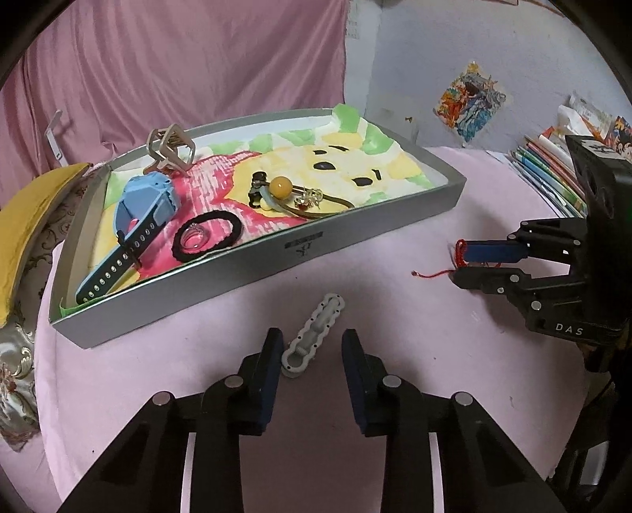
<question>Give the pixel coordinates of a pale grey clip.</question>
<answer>314,336</answer>
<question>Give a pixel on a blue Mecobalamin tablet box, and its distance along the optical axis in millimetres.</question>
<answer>The camera can't see the blue Mecobalamin tablet box from here.</answer>
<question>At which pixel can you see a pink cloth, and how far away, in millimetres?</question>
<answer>395,244, 176 mm</answer>
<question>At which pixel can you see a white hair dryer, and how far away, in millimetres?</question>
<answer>This photo doesn't show any white hair dryer.</answer>
